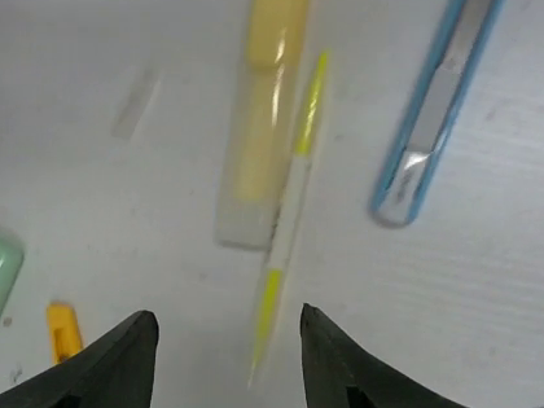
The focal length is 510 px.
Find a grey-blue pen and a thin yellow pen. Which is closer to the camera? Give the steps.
Grey-blue pen: at (451, 82), depth ≈ 19.6 cm
Thin yellow pen: at (290, 218), depth ≈ 21.8 cm
Comparison: 19.6 < 21.8
Answer: grey-blue pen
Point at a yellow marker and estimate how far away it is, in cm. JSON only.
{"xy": [267, 108], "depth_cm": 21.1}
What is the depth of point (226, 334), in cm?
22.9
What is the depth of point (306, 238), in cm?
22.0
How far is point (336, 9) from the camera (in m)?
0.213
